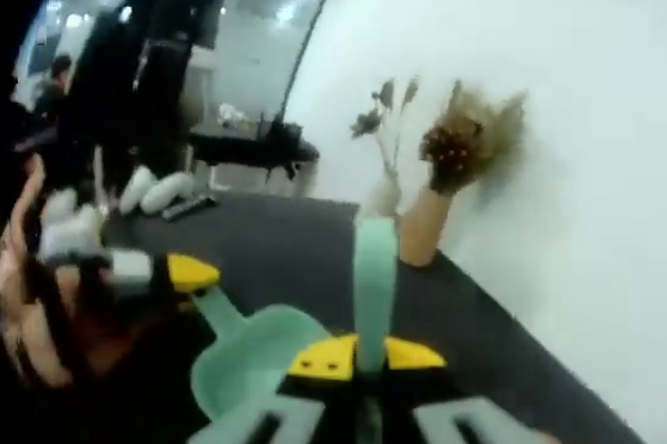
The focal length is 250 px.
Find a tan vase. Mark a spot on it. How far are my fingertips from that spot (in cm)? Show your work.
Where the fingertips would meet: pixel (392, 321), depth ≈ 12.8 cm
Tan vase: pixel (418, 229), depth ≈ 42.6 cm
Ahead = object depth − fingertip depth = 42.6 − 12.8 = 29.8 cm
Right of the fingertips ≈ 6.8 cm
Down from the fingertips ≈ -3.7 cm
Distance = √(ahead² + right² + down²) = √(29.8² + 6.8² + (-3.7)²) = 30.8 cm
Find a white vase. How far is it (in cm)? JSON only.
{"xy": [384, 196], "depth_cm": 49.0}
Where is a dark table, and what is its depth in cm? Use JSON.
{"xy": [248, 153], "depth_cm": 103.8}
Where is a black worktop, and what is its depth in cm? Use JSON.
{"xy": [338, 253], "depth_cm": 41.0}
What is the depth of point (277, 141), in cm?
107.6
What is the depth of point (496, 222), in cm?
44.3
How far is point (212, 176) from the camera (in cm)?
177.3
